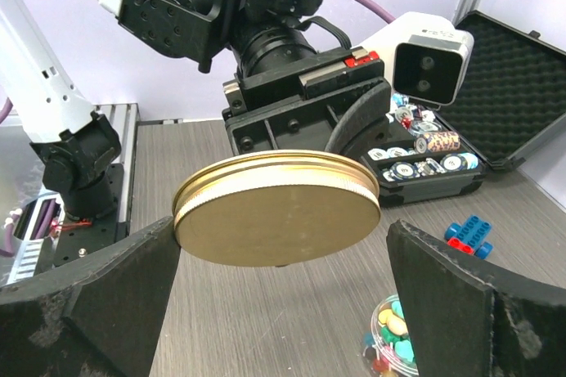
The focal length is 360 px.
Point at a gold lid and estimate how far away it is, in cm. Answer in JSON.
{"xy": [273, 208], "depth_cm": 12.3}
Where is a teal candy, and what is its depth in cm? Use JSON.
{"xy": [403, 356], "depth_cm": 35.7}
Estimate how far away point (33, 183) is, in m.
0.547
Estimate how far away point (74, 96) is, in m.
0.404
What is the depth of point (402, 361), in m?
0.355
